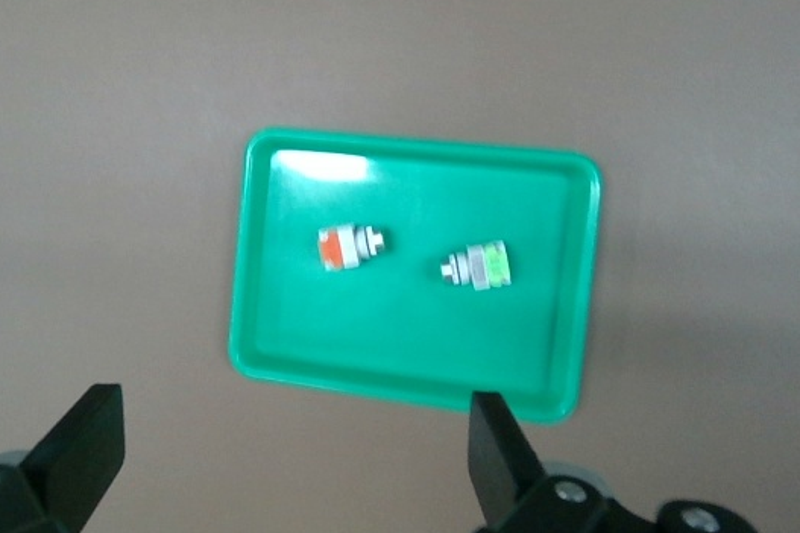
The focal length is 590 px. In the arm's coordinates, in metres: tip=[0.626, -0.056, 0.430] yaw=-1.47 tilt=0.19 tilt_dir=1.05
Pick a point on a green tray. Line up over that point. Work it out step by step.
Green tray: at (378, 328)
Going straight down, the gripper lands at: (391, 272)
Gap right in the picture ≈ -0.014 m
Gap up in the picture ≈ -0.057 m
Picture right, in the arm's axes = (cos(yaw), sin(yaw)) = (cos(-1.47), sin(-1.47)) = (0.101, -0.995)
Picture up, in the arm's axes = (-sin(yaw), cos(yaw)) = (0.995, 0.101)
Move = gap right * picture right + gap up * picture up = -0.014 * (0.101, -0.995) + (-0.057) * (0.995, 0.101) = (-0.058, 0.008) m
New position = tip + move = (0.626, -0.056) + (-0.058, 0.008) = (0.568, -0.048) m
Distance to move = sqrt((-0.058)^2 + 0.008^2) = 0.059 m
Lined up already (within 0.02 m)? 0.059 >= 0.02, so no
